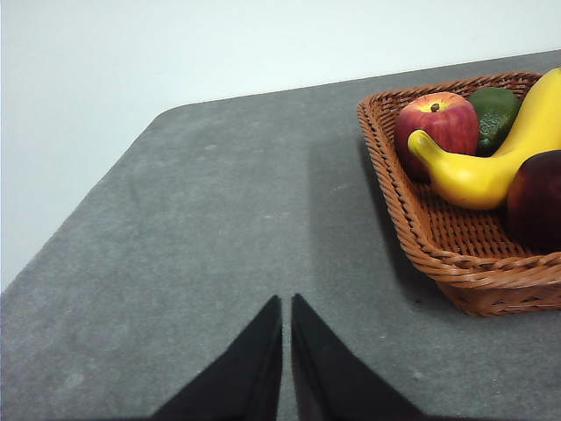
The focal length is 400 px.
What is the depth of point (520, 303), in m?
0.229
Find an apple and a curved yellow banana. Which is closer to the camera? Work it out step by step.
Apple: at (535, 190), depth ≈ 24.4 cm
Curved yellow banana: at (470, 181), depth ≈ 28.1 cm
Depths: 24.4 < 28.1
Closer to the camera: apple
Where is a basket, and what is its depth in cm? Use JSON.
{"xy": [489, 275], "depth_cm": 19.5}
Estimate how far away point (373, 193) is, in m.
0.382
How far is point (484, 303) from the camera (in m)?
0.231
